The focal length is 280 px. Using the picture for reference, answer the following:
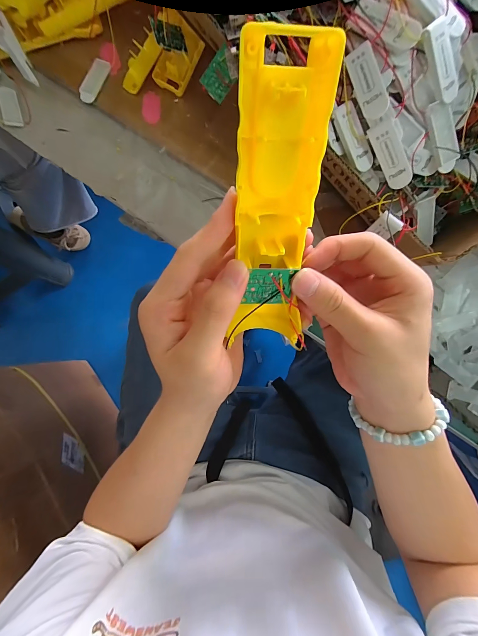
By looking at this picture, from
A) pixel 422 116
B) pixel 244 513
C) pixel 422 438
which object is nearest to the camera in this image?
pixel 422 438

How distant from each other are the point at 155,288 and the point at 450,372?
0.354 metres

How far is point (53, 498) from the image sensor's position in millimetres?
497

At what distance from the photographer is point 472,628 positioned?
204 mm

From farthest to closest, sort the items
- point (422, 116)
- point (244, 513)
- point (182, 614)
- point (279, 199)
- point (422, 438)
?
point (244, 513) → point (422, 116) → point (182, 614) → point (422, 438) → point (279, 199)

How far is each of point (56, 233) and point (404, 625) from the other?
3.803 ft

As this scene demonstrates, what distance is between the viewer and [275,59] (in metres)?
0.231

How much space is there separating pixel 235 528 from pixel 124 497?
0.139 meters

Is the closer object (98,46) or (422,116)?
(422,116)

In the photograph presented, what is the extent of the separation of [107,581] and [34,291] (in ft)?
3.632

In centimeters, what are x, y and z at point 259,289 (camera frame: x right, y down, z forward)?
(1.3, -1.7, 17.0)

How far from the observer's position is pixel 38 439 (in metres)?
0.558

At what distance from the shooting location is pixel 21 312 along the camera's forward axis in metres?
1.061

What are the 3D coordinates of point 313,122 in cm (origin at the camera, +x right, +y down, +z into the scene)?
(3.5, -9.1, 13.0)

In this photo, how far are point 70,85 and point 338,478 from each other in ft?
2.155

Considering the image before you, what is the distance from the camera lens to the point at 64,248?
997 mm

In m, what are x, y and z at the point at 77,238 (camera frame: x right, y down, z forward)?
(-0.599, -0.296, 1.045)

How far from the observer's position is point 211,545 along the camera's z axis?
0.962 ft

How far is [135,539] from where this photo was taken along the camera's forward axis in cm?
26.8

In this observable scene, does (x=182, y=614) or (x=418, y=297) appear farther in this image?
(x=182, y=614)

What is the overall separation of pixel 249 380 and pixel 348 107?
3.260 ft

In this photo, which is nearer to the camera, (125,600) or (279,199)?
(279,199)

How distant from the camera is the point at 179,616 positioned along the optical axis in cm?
21.4
